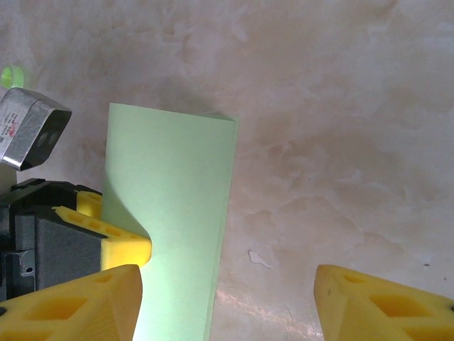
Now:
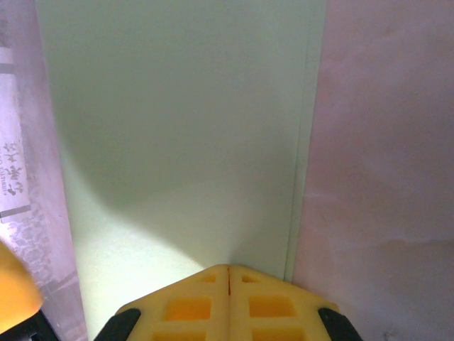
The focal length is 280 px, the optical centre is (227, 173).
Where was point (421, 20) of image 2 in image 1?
[252, 148]
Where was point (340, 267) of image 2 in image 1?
[234, 228]
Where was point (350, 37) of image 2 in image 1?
[236, 150]
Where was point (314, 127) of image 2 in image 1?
[226, 177]
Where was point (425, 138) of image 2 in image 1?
[254, 180]
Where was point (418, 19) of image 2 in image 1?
[251, 148]
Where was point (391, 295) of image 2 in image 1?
[249, 234]
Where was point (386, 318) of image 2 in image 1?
[248, 244]
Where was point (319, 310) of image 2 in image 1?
on the gripper
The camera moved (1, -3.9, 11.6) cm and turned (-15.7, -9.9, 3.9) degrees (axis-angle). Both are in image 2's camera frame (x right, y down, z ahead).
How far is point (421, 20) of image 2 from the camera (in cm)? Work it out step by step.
Match in image 1: (252, 148)
Lens distortion: small
Corrected for the turn = (252, 148) rotated by (15.7, 9.9, -3.9) degrees = (301, 61)
Parallax in x = 301 - 421 = -120 px
Pixels from centre = 301 - 227 = 74 px
Depth = (focal length · move right - pixels from centre · move ahead) / parallax = (280 · 1 - 74 · 11.6) / (-120) = (280 - 858.4) / (-120) = -578.4 / (-120) = 4.8 cm
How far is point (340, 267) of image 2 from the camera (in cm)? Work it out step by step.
Match in image 1: (234, 228)
Lens distortion: small
Corrected for the turn = (234, 228) rotated by (15.7, 9.9, -3.9) degrees = (284, 148)
Parallax in y = 148 - 267 = -119 px
Pixels from centre = 148 - 173 = -25 px
Depth = (focal length · move down - pixels from centre · move ahead) / parallax = (280 · (-3.9) - (-25) · 11.6) / (-119) = (-1092 - (-290)) / (-119) = -802 / (-119) = 6.7 cm
